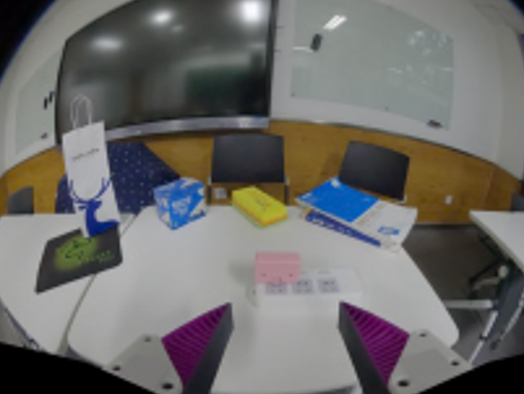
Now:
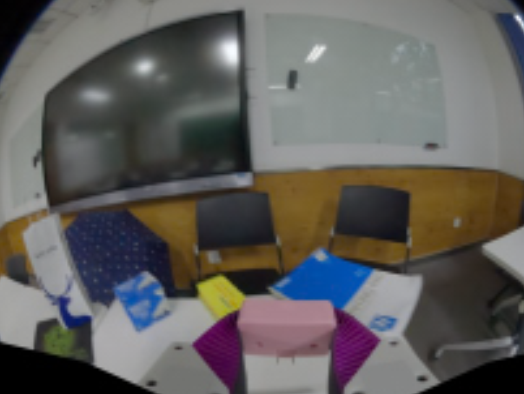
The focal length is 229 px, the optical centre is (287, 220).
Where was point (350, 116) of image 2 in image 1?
[364, 82]
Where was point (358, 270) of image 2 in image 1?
[366, 197]
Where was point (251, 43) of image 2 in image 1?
[283, 5]
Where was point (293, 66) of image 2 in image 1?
[319, 31]
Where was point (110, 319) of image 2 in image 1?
[140, 222]
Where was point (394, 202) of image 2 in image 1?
[395, 163]
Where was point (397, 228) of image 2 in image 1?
[395, 185]
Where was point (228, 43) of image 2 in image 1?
[261, 2]
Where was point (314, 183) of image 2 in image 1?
[323, 136]
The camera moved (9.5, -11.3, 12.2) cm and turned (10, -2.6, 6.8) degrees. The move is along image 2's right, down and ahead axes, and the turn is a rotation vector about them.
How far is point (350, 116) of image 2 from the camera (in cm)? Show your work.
Same point in image 1: (364, 82)
Lens distortion: too large to triangulate
Estimated depth ≈ 137.9 cm
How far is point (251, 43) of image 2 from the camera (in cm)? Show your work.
Same point in image 1: (283, 5)
Lens distortion: too large to triangulate
Estimated depth ≈ 111.5 cm
